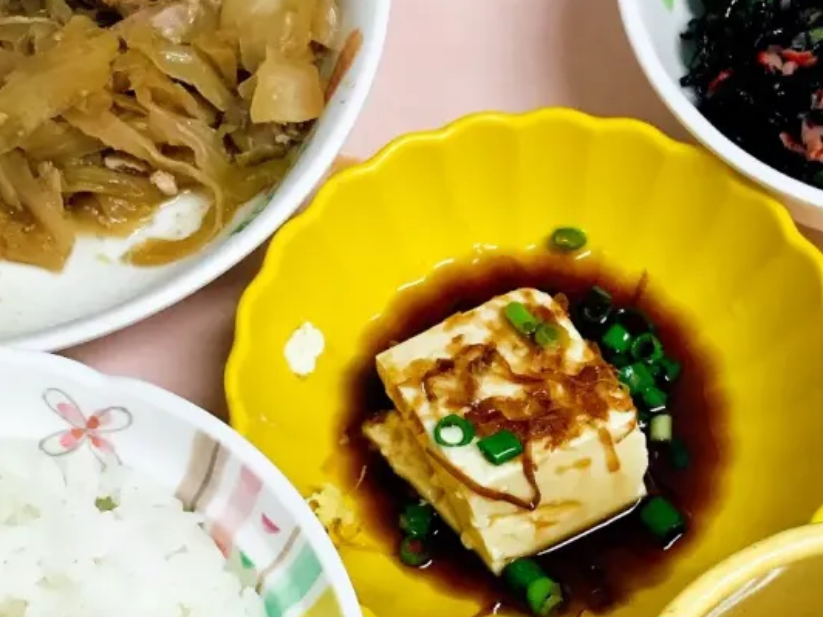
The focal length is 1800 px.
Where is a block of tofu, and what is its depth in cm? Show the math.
Position in the image: (523, 402)
Edges: (401, 344), (622, 511)
Apparent size = sqrt((622 - 401)^2 + (511 - 344)^2) = 277 px
Physical size ≈ 5.3 cm
Depth = focal length * physical size / apparent size = 1800 * 5.3 / 277 = 34.4 cm
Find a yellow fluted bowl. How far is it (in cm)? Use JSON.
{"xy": [630, 237], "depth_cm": 37.0}
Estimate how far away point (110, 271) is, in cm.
36.7
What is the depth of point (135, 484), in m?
0.317
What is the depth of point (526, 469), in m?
0.335
